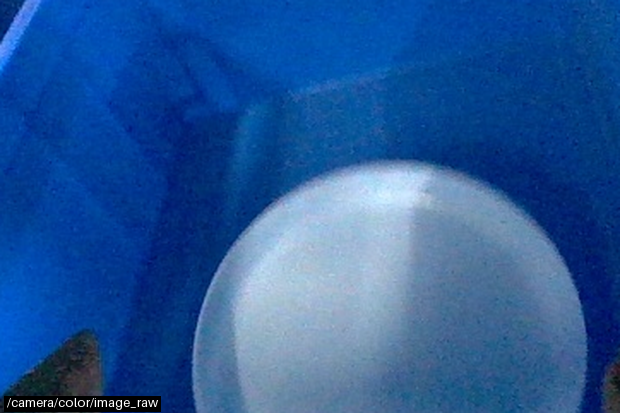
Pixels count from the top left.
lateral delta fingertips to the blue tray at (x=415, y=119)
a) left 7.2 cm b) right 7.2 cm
b
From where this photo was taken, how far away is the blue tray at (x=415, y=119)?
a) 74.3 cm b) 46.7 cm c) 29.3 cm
b
